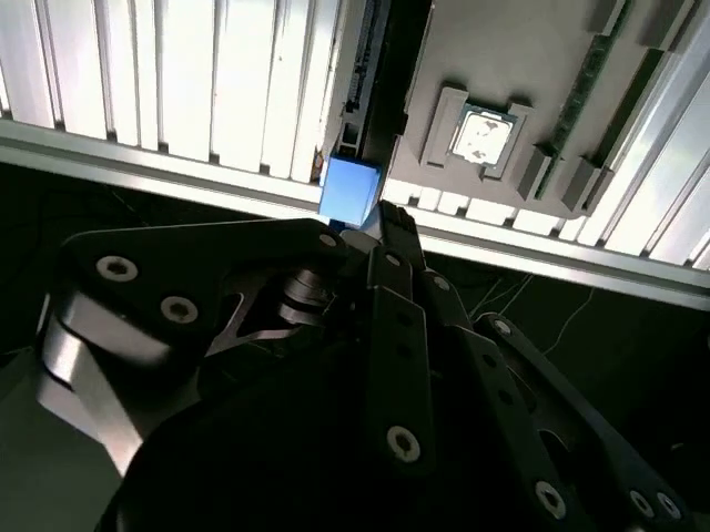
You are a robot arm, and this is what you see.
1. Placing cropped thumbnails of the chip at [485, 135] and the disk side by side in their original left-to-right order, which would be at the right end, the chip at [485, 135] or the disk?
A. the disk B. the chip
B
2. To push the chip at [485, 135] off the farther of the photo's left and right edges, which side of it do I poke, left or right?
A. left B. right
B
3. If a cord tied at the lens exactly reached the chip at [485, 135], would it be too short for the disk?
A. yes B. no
B
